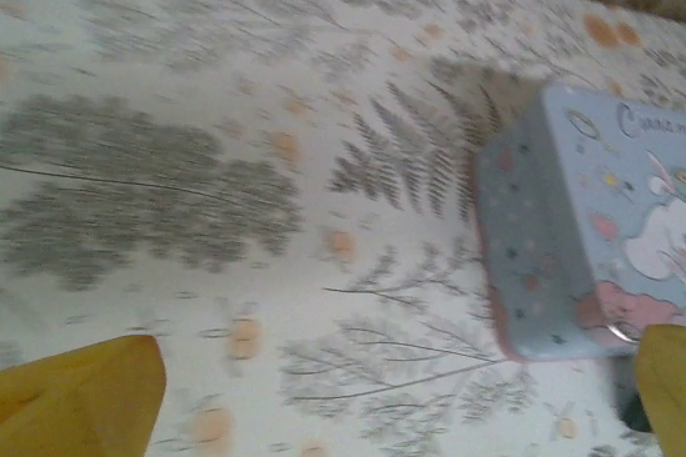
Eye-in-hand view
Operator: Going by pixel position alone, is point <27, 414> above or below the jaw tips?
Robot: In the picture, point <27, 414> is below the jaw tips.
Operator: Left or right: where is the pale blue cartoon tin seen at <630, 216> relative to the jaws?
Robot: Going by the photo, right.
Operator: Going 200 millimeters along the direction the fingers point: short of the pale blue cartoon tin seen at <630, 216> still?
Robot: nope
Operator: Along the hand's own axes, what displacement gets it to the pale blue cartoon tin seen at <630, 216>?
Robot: It's 110 millimeters to the right, 43 millimeters down and 126 millimeters forward.
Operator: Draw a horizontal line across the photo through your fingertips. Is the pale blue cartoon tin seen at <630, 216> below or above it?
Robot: In the photo, the pale blue cartoon tin seen at <630, 216> is above the fingertips.
